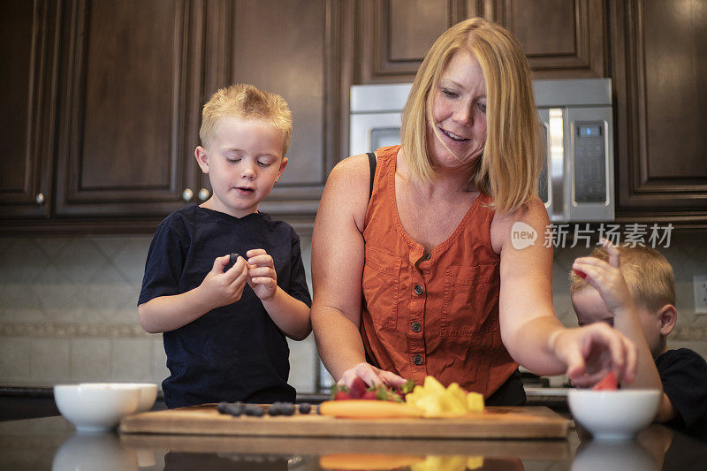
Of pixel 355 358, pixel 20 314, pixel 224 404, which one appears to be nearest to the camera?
pixel 224 404

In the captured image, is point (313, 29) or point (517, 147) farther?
point (313, 29)

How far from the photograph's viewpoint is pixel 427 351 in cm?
129

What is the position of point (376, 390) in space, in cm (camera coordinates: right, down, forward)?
(3, 20, 90)

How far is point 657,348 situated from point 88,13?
7.58 ft

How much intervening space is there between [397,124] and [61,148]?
1.28 m

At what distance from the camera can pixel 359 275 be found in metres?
1.32

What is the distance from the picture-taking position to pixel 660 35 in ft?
7.97

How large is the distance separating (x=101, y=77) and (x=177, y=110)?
13.6 inches

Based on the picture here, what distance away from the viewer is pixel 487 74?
1.18m

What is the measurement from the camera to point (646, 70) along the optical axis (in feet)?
7.93

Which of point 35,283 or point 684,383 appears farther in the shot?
point 35,283

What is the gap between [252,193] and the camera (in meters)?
1.29

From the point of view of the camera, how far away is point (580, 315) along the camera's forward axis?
1562 millimetres

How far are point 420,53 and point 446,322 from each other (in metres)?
1.45

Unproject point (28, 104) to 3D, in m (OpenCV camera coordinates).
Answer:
(-1.23, -0.50, 2.68)

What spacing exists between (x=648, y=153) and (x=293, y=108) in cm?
123

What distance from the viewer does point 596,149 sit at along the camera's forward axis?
7.72 feet

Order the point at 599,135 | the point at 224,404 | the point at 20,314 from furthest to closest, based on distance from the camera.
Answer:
the point at 20,314 > the point at 599,135 > the point at 224,404

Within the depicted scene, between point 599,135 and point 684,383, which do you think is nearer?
point 684,383

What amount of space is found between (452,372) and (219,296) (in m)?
0.45

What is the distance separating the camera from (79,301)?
9.78 ft

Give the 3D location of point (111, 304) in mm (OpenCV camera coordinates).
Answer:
(-1011, 288, 2953)
